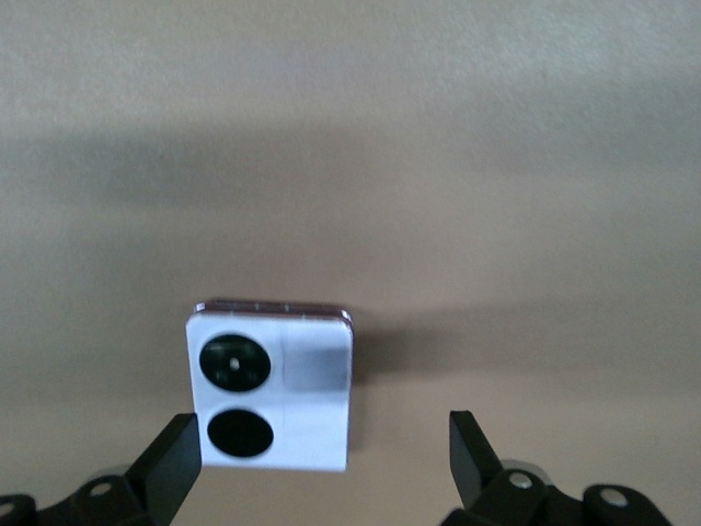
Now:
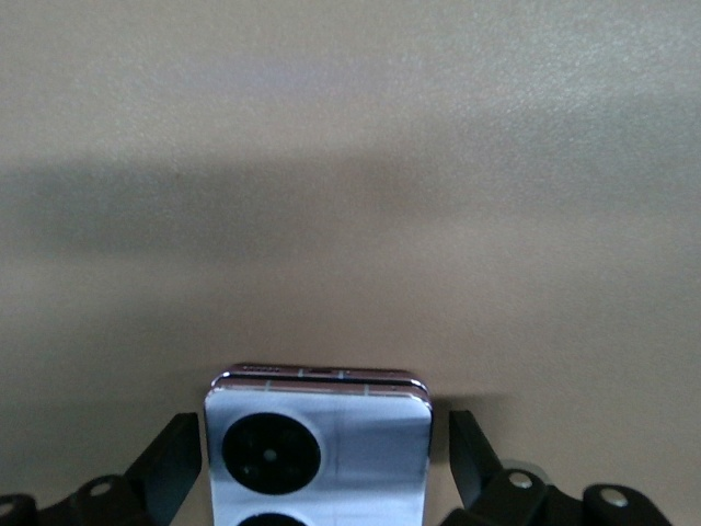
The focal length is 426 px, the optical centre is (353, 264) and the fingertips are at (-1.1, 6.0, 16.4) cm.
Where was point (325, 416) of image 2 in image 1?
[273, 335]
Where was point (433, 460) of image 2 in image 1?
[359, 373]
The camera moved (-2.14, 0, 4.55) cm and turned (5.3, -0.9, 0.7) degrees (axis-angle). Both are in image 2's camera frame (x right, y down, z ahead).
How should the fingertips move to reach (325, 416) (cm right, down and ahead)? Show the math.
Match in image 1: (273, 335)
Lens distortion: small
Without the rotation = (273, 335) rotated by (-5.3, 0.9, -0.7) degrees = (280, 377)
Shift in x = 280 - 325 = -45 px
Pixels from centre = 280 - 353 = -73 px
Depth = (focal length * move right - pixels from centre * move ahead) / shift = (426 * (-2.14) - (-73) * 4.55) / (-45) = (-911.64 - (-332.15)) / (-45) = -579.49 / (-45) = 12.9 cm
Right of the camera = (x - centre x) * depth / focal length = (325 - 353) * 12.9 / 426 = -0.8 cm
Down from the camera = (y - centre y) * depth / focal length = (416 - 264) * 12.9 / 426 = 4.6 cm
Offset = (right, down, depth) - fingertips = (-0.8, 4.6, 12.9) - (-1.1, 6.0, 16.4) = (0.3, -1.4, -3.5) cm
If I closed now, would that point be between the fingertips? maybe
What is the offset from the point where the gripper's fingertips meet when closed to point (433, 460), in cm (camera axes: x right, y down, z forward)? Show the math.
Match in image 1: (359, 373)
Lens distortion: small
Without the rotation = (359, 373) rotated by (-5.3, 0.9, -0.7) degrees = (368, 416)
Shift in x = 368 - 433 = -65 px
Pixels from centre = 368 - 353 = 15 px
Depth = (focal length * move right - pixels from centre * move ahead) / shift = (426 * (-2.14) - 15 * 4.55) / (-65) = (-911.64 - 68.25) / (-65) = -979.89 / (-65) = 15.1 cm
Right of the camera = (x - centre x) * depth / focal length = (433 - 353) * 15.1 / 426 = 2.8 cm
Down from the camera = (y - centre y) * depth / focal length = (460 - 264) * 15.1 / 426 = 6.9 cm
Offset = (right, down, depth) - fingertips = (2.8, 6.9, 15.1) - (-1.1, 6.0, 16.4) = (3.9, 0.9, -1.3) cm
If I closed now, would that point be between the fingertips? maybe
